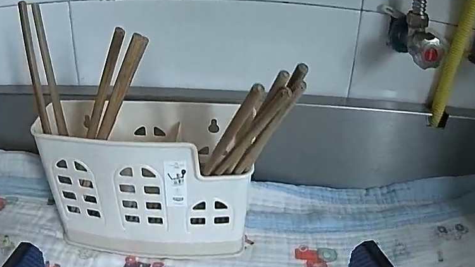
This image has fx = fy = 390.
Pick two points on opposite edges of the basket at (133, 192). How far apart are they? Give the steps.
Actual span ≈ 15.2 cm
Edge pixels: (138, 254), (142, 102)
Span in the image = √((142 - 138)² + (254 - 102)²) = 152 px
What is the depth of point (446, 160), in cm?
43.8
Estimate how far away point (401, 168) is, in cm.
45.1
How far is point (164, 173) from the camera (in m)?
0.32
